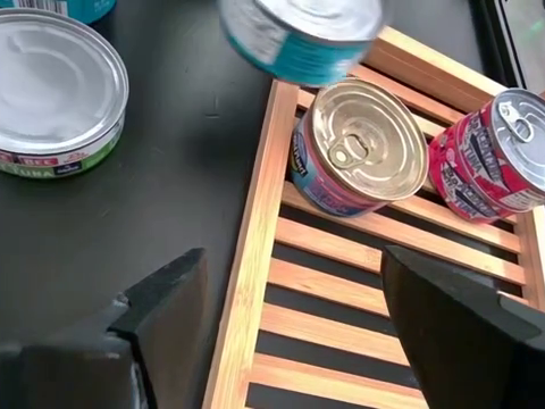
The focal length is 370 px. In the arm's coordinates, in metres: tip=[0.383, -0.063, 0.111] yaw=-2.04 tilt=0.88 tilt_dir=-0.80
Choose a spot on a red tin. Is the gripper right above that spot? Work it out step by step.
Red tin: pixel (511, 148)
Where the gripper would land: (196, 321)
Gap right in the picture ≈ 0.196 m
Gap up in the picture ≈ 0.115 m
Picture right, in the arm's axes = (cos(yaw), sin(yaw)) = (cos(-2.04), sin(-2.04)) = (-0.452, -0.892)
Picture up, in the arm's axes = (-sin(yaw), cos(yaw)) = (0.892, -0.452)
Move = gap right × picture right + gap up × picture up = 0.196 × (-0.452, -0.892) + 0.115 × (0.892, -0.452) = (0.014, -0.227) m
Target = tip + move = (0.383, -0.063) + (0.014, -0.227) = (0.397, -0.290) m
Distance to move = √(0.014² + (-0.227)²) = 0.227 m
Lined up (within 0.02 m)? 0.227 ≥ 0.02, so no
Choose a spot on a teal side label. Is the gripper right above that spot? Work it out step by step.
Teal side label: pixel (321, 57)
Where the gripper would land: (196, 321)
Gap right in the picture ≈ 0.034 m
Gap up in the picture ≈ 0.118 m
Picture right, in the arm's axes = (cos(yaw), sin(yaw)) = (cos(-2.04), sin(-2.04)) = (-0.452, -0.892)
Picture up, in the arm's axes = (-sin(yaw), cos(yaw)) = (0.892, -0.452)
Move = gap right × picture right + gap up × picture up = 0.034 × (-0.452, -0.892) + 0.118 × (0.892, -0.452) = (0.090, -0.084) m
Target = tip + move = (0.383, -0.063) + (0.090, -0.084) = (0.473, -0.147) m
Distance to move = √(0.090² + (-0.084)²) = 0.123 m
Lined up (within 0.02 m)? 0.123 ≥ 0.02, so no
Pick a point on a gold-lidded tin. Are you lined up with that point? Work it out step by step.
Gold-lidded tin: pixel (358, 143)
Where the gripper would land: (196, 321)
Gap right in the picture ≈ 0.085 m
Gap up in the picture ≈ 0.106 m
Picture right, in the arm's axes = (cos(yaw), sin(yaw)) = (cos(-2.04), sin(-2.04)) = (-0.452, -0.892)
Picture up, in the arm's axes = (-sin(yaw), cos(yaw)) = (0.892, -0.452)
Move = gap right × picture right + gap up × picture up = 0.085 × (-0.452, -0.892) + 0.106 × (0.892, -0.452) = (0.056, -0.124) m
Target = tip + move = (0.383, -0.063) + (0.056, -0.124) = (0.439, -0.187) m
Distance to move = √(0.056² + (-0.124)²) = 0.136 m
Lined up (within 0.02 m)? 0.136 ≥ 0.02, so no
